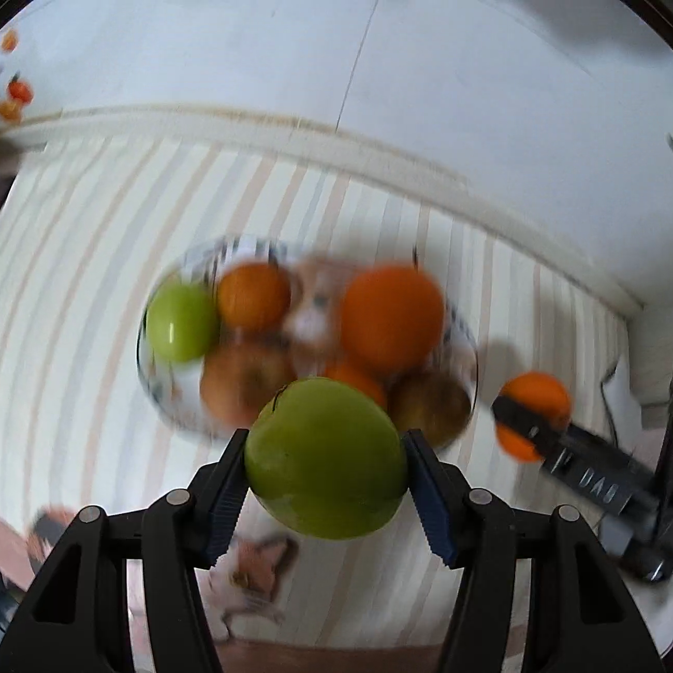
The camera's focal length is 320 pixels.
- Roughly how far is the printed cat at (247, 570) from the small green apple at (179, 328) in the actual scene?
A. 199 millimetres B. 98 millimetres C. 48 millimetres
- A.
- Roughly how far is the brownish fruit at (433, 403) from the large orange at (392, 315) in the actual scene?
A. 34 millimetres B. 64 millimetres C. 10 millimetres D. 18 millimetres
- B.
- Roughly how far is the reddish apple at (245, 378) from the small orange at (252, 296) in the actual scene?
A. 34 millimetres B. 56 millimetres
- B.
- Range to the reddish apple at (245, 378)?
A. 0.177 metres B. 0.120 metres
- A.
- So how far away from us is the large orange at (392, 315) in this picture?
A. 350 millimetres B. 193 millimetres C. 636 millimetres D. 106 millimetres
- B.
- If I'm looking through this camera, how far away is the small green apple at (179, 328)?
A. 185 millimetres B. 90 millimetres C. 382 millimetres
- A.
